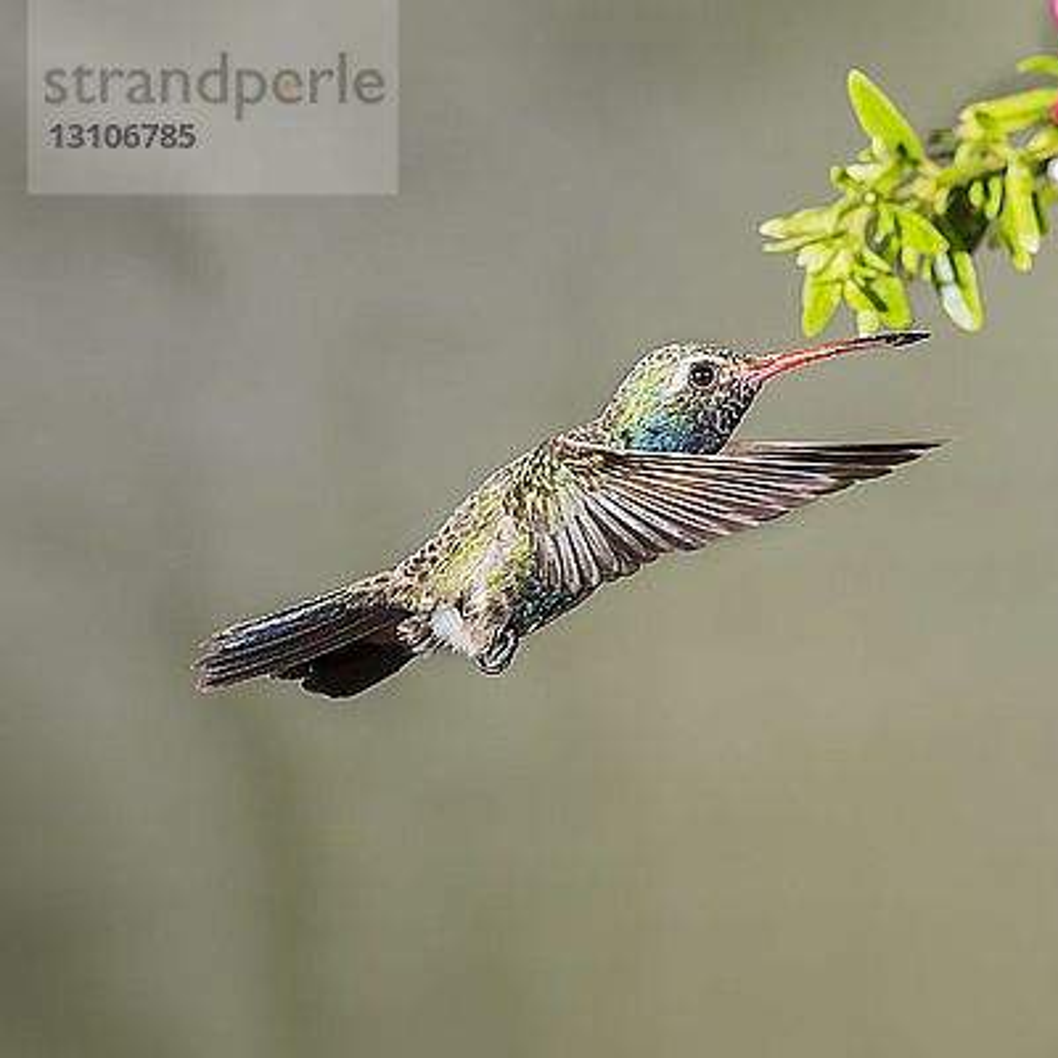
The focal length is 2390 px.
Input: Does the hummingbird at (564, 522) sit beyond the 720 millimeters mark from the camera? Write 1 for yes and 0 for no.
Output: 0
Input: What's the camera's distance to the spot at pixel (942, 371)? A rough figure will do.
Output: 453 millimeters
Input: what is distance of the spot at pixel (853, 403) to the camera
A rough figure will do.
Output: 452 millimeters
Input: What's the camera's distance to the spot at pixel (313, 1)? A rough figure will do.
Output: 442 millimeters
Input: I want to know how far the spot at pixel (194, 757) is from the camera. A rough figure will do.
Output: 455 millimeters
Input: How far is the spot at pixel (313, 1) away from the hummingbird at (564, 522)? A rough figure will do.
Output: 168 millimeters
